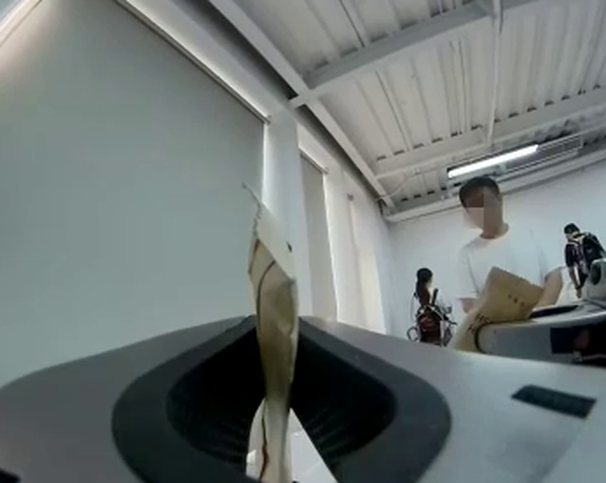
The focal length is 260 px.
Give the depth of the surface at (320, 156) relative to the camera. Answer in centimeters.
246.7 cm

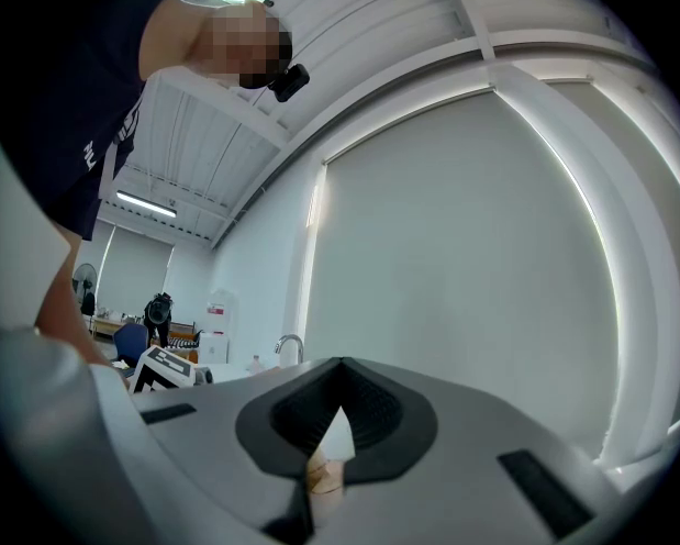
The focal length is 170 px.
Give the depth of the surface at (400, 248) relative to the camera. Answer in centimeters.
78.2 cm

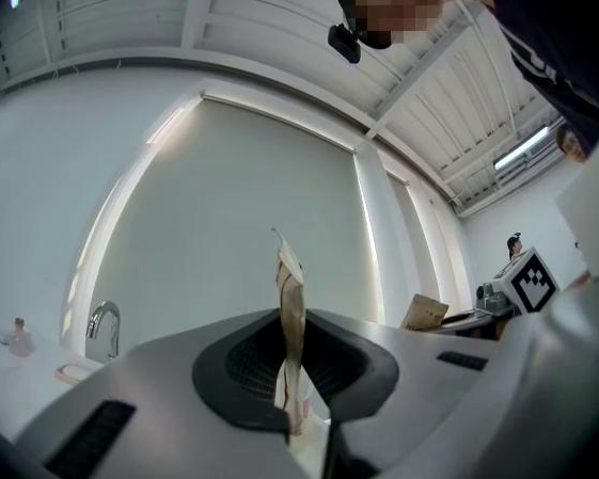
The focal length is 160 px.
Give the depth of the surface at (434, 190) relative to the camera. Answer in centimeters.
214.2 cm

